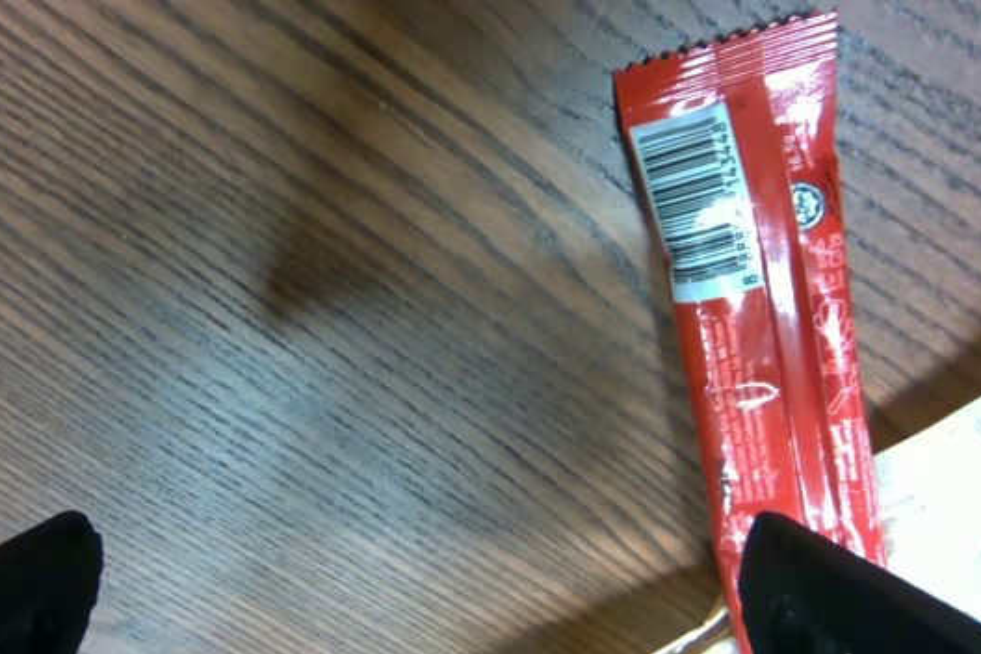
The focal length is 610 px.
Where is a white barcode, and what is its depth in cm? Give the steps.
Position in the image: (688, 155)
Edge pixels: (677, 118), (724, 294)
Size in pixels = √((724 - 677)² + (294 - 118)²) = 182 px
Physical size ≈ 3.2 cm
Distance from the camera = focal length · physical size / size in pixels = 610 · 3.2 / 182 = 10.7 cm
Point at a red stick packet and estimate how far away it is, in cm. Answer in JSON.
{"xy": [729, 104], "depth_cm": 10.0}
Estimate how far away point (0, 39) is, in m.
0.11
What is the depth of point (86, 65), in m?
0.11
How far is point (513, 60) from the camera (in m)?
0.10
